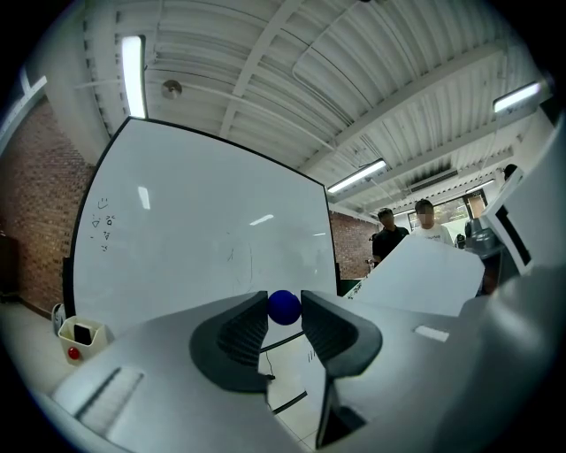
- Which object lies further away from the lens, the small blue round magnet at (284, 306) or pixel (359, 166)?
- Pixel (359, 166) is the more distant one.
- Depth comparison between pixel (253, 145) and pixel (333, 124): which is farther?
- I'd go with pixel (253, 145).
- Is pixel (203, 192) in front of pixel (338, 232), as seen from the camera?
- yes
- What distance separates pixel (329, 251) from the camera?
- It's about 783 mm away.
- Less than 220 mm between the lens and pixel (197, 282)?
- no
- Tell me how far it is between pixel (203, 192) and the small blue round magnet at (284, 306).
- I'd say 465 mm.
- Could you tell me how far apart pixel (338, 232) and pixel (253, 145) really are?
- Roughly 2968 mm.
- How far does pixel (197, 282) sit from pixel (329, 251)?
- About 695 mm, straight-line.
